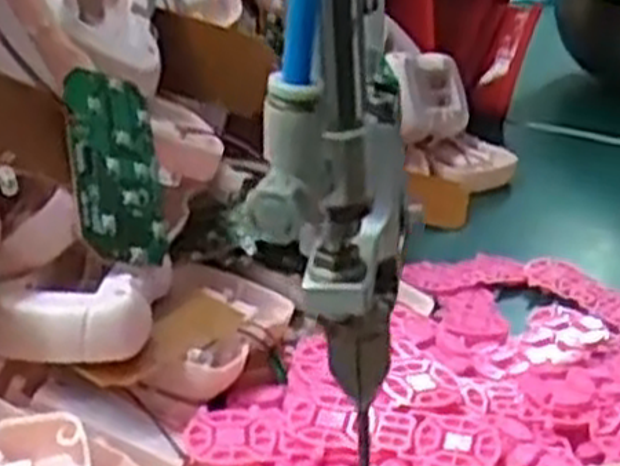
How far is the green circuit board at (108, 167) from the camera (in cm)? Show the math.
Edges: (101, 72), (127, 263)
Physical size ≈ 7.0 cm
Size in the image = √((127 − 101)² + (263 − 72)²) = 193 px
Focal length ≈ 1040 px
Distance = focal length × physical size / size in the image = 1040 × 7.0 / 193 = 37.7 cm
